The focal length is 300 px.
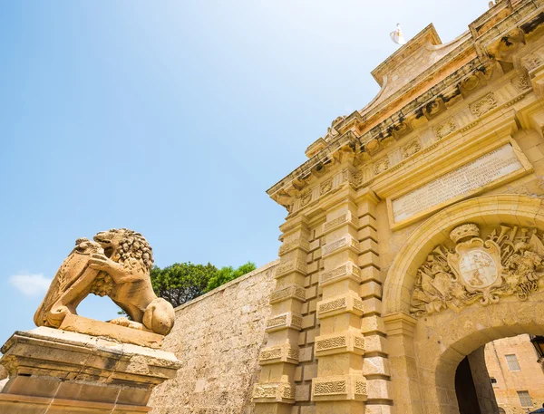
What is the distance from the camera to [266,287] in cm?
1073

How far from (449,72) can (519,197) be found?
440 centimetres

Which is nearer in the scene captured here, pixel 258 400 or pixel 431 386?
pixel 431 386

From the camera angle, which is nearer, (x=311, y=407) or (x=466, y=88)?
(x=311, y=407)

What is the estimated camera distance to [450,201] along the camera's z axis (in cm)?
534

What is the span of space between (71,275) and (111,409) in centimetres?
165

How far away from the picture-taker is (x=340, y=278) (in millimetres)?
5668

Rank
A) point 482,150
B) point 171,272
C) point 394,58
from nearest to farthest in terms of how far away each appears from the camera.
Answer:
point 482,150 → point 394,58 → point 171,272

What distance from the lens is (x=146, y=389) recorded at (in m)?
3.51

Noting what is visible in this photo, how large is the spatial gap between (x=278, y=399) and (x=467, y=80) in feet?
23.0

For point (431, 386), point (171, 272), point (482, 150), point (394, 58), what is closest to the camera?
point (431, 386)

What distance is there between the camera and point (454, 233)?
509cm

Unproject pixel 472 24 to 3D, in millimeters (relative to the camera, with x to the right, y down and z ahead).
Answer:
(4217, -3826, 6320)

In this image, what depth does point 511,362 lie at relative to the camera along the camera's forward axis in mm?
20578

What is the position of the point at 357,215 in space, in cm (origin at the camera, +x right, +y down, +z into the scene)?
(192, 18, 674)

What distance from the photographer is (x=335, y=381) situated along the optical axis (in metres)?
4.61

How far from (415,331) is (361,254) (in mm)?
1637

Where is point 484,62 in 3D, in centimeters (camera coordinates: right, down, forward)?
(406, -276, 575)

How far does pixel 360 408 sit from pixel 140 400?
3060 millimetres

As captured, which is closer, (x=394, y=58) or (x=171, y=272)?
(x=394, y=58)

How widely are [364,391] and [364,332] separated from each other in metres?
0.89

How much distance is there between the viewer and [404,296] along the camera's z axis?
531cm

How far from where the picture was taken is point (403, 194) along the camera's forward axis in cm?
634
